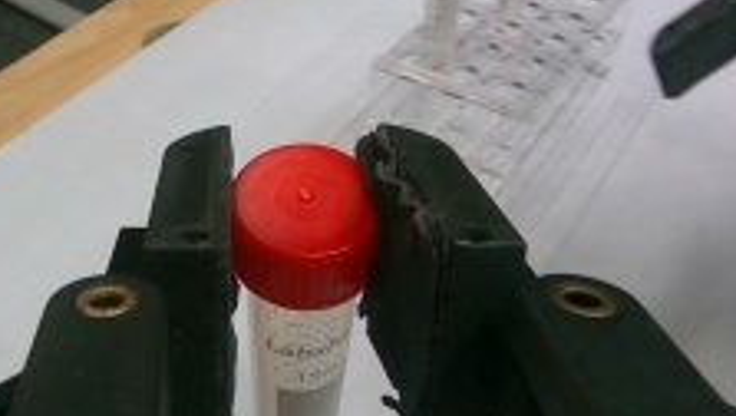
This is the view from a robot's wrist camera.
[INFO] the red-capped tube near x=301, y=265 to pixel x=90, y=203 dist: 332 mm
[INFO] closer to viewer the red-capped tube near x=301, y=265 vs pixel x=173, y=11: The red-capped tube near x=301, y=265
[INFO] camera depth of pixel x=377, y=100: 452 mm
